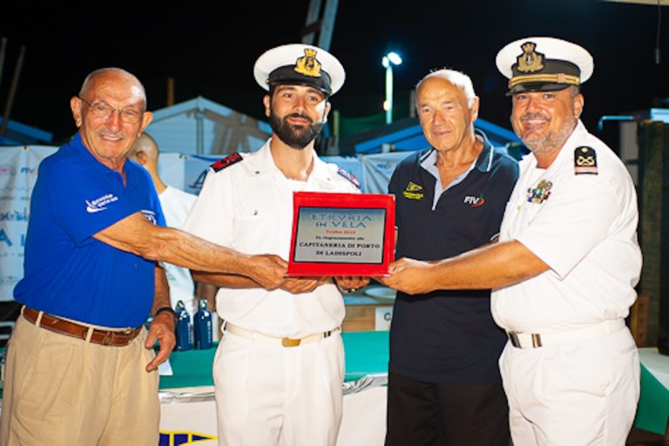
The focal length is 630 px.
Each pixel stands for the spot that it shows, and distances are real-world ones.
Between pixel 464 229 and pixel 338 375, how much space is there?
0.99 metres

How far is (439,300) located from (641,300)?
3339mm

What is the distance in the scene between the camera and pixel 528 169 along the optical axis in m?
3.15

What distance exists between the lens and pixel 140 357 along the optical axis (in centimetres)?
296

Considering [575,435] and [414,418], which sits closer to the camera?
[575,435]

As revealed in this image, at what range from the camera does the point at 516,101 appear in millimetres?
3156

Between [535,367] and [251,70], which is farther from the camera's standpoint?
[251,70]

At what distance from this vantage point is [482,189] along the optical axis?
3.33m

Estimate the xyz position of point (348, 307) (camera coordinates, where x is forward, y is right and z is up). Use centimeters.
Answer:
(656, 15, -88)

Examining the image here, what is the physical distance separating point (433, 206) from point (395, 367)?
89 centimetres

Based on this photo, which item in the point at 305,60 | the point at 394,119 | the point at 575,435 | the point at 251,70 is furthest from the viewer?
the point at 251,70

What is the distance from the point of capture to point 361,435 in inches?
158

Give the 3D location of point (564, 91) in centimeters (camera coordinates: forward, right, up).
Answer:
(304, 111, 63)

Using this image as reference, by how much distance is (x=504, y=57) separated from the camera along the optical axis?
10.7 feet

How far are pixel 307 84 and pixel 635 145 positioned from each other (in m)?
3.98

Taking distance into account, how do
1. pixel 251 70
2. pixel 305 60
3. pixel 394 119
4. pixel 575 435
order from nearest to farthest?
pixel 575 435, pixel 305 60, pixel 394 119, pixel 251 70

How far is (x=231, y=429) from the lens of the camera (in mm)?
2928

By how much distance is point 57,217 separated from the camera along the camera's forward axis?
2709 millimetres

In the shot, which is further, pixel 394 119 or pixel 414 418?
pixel 394 119

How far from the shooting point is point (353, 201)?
2.79m

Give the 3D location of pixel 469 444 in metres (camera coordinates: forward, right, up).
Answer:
(3.23, 0.69, -1.14)

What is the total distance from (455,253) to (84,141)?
1893 mm

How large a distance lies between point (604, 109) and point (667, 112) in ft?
27.1
